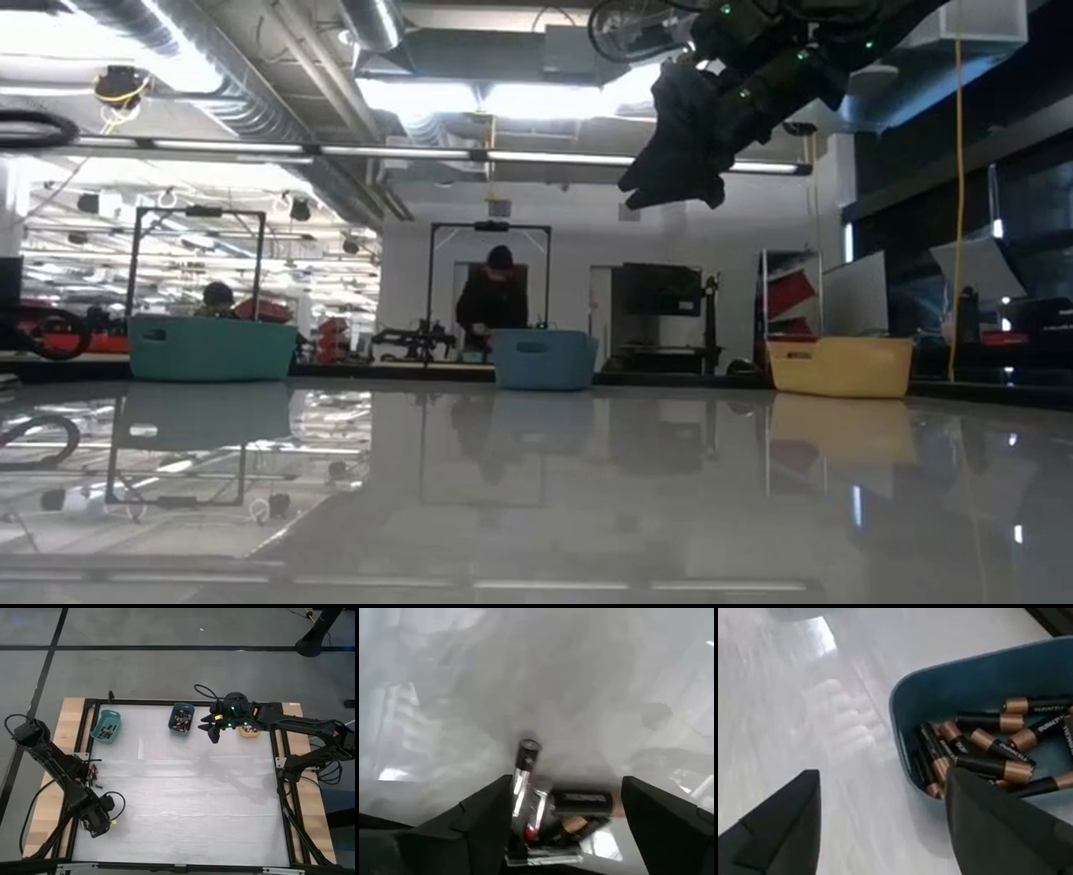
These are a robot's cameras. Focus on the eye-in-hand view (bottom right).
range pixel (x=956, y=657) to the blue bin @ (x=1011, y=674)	8cm
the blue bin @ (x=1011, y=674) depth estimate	31cm
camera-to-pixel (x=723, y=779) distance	33cm
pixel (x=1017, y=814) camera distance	8cm
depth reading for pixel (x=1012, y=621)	39cm
